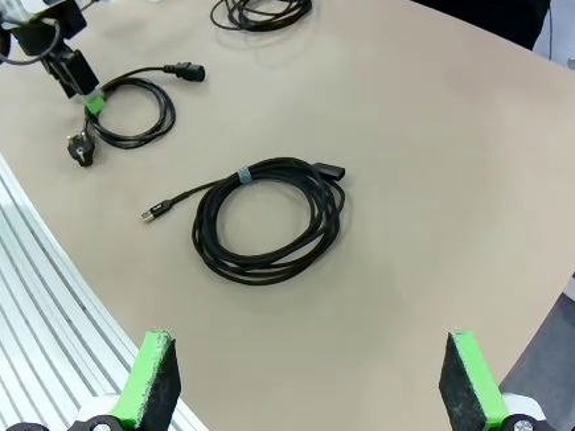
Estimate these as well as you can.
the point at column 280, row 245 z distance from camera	468 millimeters
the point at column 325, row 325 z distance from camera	416 millimeters
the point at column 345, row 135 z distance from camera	535 millimeters
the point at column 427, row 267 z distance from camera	428 millimeters
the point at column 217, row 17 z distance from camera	728 millimeters
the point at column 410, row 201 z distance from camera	471 millimeters
